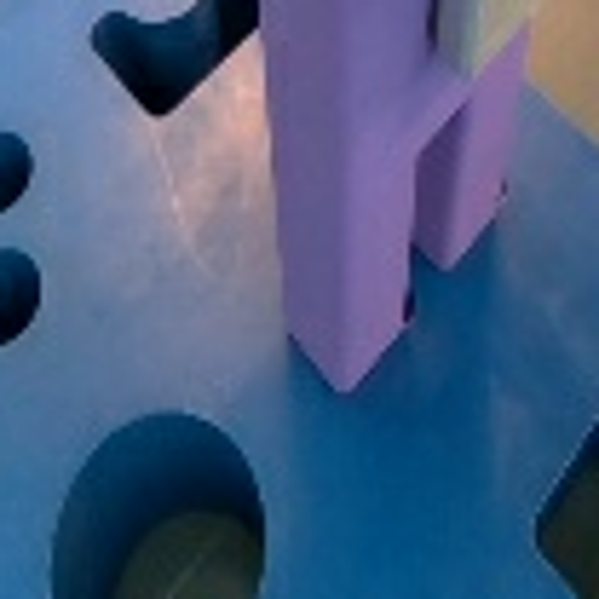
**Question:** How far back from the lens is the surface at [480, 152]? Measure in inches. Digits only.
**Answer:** 7

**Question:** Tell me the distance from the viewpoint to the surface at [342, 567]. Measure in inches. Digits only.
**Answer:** 7

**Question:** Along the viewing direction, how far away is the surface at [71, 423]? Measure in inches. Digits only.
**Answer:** 8

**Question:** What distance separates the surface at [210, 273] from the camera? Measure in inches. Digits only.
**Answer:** 8

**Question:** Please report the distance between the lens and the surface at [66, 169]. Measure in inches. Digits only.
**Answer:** 9

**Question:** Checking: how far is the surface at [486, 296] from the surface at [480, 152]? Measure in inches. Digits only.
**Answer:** 1

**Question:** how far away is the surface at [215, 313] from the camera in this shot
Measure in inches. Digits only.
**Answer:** 8

